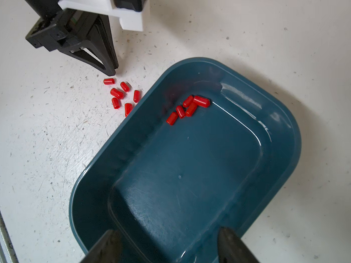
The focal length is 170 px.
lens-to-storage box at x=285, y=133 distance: 17.9cm
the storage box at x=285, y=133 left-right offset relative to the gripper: right 12.8cm
